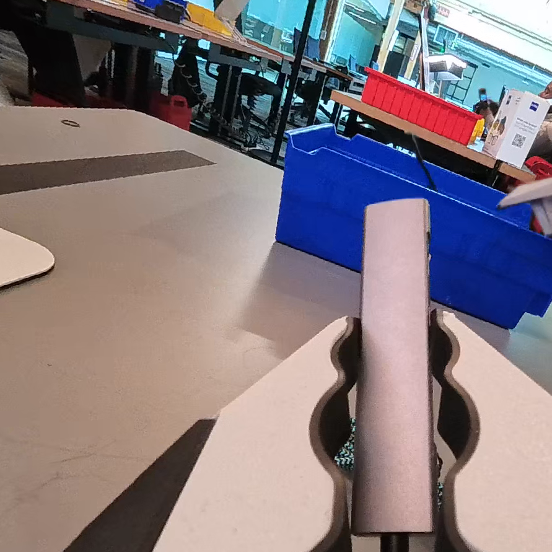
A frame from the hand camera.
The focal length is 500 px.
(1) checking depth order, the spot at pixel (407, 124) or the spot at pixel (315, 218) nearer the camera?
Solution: The spot at pixel (315, 218)
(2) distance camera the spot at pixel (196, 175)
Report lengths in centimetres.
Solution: Around 67.2 cm
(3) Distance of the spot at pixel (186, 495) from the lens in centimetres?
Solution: Around 7.9 cm
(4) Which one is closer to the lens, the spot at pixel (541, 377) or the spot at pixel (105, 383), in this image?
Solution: The spot at pixel (105, 383)
